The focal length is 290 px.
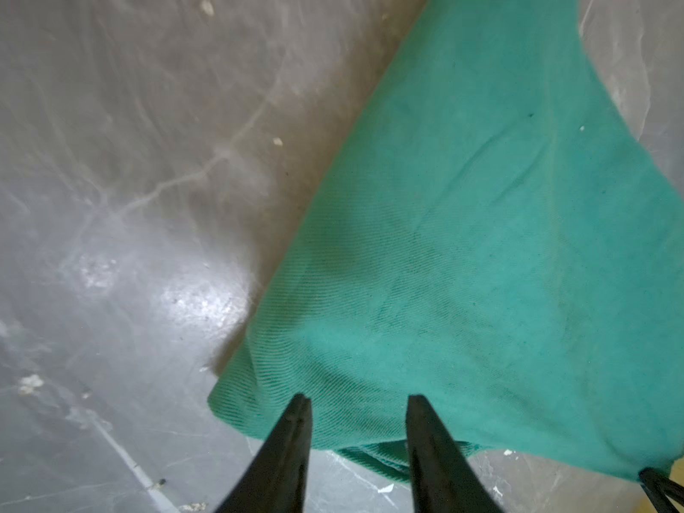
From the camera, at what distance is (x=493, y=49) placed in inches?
5.16

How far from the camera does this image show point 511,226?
0.509ft

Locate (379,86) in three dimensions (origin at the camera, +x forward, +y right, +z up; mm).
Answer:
(129, 18, 73)

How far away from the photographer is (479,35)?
0.129m

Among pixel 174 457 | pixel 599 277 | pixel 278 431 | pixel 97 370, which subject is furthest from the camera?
pixel 599 277

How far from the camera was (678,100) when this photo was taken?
194 millimetres

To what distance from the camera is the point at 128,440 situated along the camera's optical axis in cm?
14.8

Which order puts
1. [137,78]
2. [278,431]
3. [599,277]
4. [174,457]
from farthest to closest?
1. [599,277]
2. [174,457]
3. [137,78]
4. [278,431]

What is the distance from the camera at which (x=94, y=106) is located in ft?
0.343

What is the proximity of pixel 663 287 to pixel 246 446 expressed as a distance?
34.9 cm

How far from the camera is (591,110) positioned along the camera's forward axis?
171mm

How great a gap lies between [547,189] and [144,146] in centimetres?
20.6

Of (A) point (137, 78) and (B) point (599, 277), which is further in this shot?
(B) point (599, 277)

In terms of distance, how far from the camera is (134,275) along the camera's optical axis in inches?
4.95

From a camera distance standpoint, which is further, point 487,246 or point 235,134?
point 487,246

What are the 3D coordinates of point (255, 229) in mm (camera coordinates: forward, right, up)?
(134, -40, 12)

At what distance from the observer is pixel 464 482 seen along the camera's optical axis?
0.195 feet

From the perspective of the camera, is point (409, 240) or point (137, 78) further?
point (409, 240)

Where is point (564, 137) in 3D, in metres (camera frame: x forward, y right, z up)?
(0.167, 0.136, 0.068)

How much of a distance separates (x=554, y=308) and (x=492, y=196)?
0.336 feet

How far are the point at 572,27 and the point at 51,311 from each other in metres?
0.277

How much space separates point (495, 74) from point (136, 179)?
0.166 meters

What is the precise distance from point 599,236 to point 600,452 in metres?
0.237
